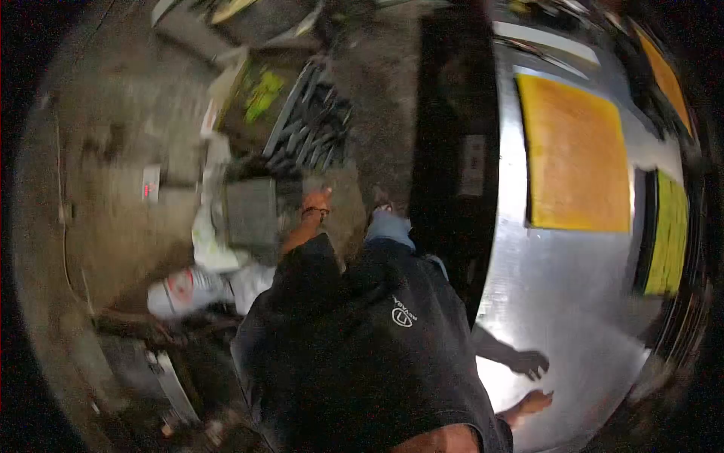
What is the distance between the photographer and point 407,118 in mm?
1181

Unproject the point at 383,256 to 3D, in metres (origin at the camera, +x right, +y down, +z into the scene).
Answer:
(0.042, 0.078, 0.578)

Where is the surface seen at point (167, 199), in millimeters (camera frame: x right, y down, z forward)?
(-1636, -213, 1368)

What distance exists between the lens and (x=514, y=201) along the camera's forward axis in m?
0.49

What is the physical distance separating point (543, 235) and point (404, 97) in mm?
1049

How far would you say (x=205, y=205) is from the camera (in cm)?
150.0

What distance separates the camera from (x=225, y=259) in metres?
1.52

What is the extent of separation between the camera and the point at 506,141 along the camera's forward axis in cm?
49.3

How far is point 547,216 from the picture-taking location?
1.450 ft

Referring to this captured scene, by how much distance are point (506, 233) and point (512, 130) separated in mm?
270

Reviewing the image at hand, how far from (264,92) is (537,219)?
115.1cm

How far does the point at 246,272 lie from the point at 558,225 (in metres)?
1.79

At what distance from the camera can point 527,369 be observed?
48.4cm

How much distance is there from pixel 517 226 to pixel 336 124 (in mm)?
1069

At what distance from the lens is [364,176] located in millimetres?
1352

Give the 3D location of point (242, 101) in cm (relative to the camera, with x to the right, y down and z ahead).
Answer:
(-59.8, -59.2, 87.7)

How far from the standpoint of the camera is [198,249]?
1.44 m
